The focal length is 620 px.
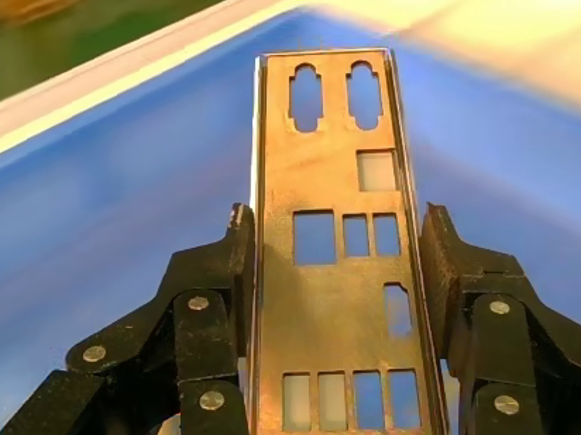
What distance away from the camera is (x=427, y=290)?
0.149m

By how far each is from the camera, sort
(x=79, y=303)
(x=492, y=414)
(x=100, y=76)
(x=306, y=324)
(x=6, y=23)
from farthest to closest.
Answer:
(x=6, y=23) > (x=100, y=76) > (x=79, y=303) > (x=306, y=324) > (x=492, y=414)

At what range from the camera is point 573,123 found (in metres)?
0.377

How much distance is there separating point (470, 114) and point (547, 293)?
5.75 inches

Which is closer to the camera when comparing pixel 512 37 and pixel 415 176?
pixel 415 176

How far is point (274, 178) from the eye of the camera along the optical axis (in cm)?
17.4

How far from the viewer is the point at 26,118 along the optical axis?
0.488m

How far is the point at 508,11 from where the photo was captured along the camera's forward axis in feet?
1.929

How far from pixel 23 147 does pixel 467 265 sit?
12.25 inches

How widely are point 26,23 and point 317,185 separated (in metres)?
3.308

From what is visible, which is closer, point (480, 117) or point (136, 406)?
point (136, 406)

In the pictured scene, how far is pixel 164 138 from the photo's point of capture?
0.437 metres

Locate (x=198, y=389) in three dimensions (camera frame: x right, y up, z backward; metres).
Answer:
(-0.014, -0.027, -0.096)

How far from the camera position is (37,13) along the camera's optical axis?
312.1 centimetres

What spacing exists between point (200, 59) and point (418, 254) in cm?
32.0

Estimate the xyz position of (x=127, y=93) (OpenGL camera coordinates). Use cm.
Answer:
(-10.7, 8.2, -40.7)

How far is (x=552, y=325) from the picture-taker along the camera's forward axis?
0.113 metres

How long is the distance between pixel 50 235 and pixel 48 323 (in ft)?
0.224

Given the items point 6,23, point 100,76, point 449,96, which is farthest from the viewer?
point 6,23

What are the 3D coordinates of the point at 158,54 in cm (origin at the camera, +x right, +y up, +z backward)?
(-12.0, 15.0, -56.7)

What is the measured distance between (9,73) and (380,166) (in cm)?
283.8

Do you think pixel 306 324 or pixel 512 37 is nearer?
pixel 306 324

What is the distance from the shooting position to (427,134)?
464mm
